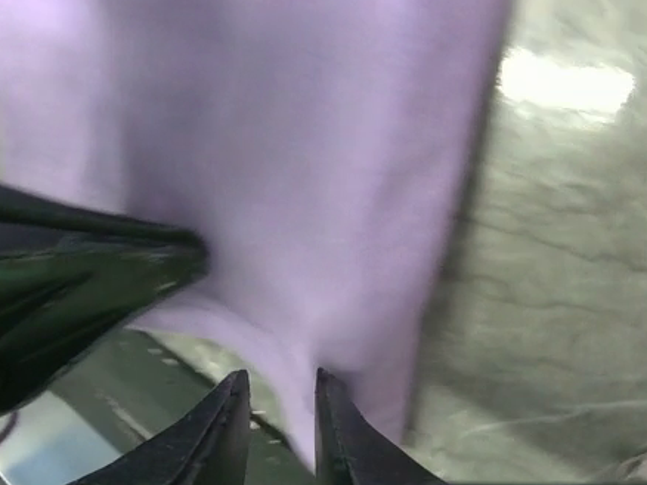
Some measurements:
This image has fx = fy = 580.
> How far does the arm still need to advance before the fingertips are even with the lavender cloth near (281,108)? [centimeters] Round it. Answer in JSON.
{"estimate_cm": 5}
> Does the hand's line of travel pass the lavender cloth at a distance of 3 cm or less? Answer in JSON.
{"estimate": false}
